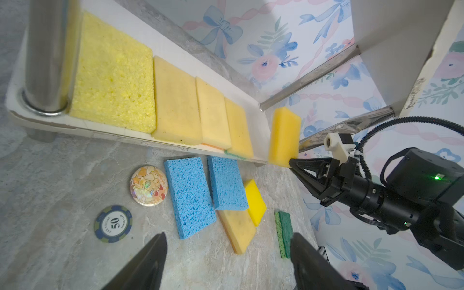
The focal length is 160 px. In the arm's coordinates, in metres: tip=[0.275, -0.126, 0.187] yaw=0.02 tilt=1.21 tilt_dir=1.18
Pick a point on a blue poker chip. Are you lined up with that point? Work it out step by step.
Blue poker chip: at (113, 222)
Spot straight below the gripper: (120, 253)
Offset right in the image ≈ -0.018 m
Offset up in the image ≈ 0.030 m
Image right, in the arm's axes = (cos(yaw), sin(yaw)) = (cos(0.02), sin(0.02)) = (1.000, 0.020)
Image up, in the arm's axes = (-sin(yaw), cos(yaw)) = (-0.020, 1.000)
Move = offset right · image right + offset up · image up = -0.018 · (1.000, 0.020) + 0.030 · (-0.020, 1.000) = (-0.019, 0.030) m
New position = tip + move = (0.275, -0.126) + (-0.019, 0.030) = (0.256, -0.096) m
Length of the move = √((-0.019)² + 0.030²) = 0.036 m
Lined up (within 0.02 m)? 0.036 ≥ 0.02, so no
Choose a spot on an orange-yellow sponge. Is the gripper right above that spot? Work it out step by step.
Orange-yellow sponge: at (286, 120)
Spot straight below the gripper: (120, 253)
Offset right in the image ≈ 0.210 m
Offset up in the image ≈ 0.234 m
Image right, in the arm's axes = (cos(yaw), sin(yaw)) = (cos(0.02), sin(0.02)) = (1.000, 0.020)
Image up, in the arm's axes = (-sin(yaw), cos(yaw)) = (-0.020, 1.000)
Move = offset right · image right + offset up · image up = 0.210 · (1.000, 0.020) + 0.234 · (-0.020, 1.000) = (0.205, 0.238) m
New position = tip + move = (0.275, -0.126) + (0.205, 0.238) = (0.480, 0.112) m
Length of the move = √(0.205² + 0.238²) = 0.314 m
Lined up (within 0.02 m)? 0.314 ≥ 0.02, so no
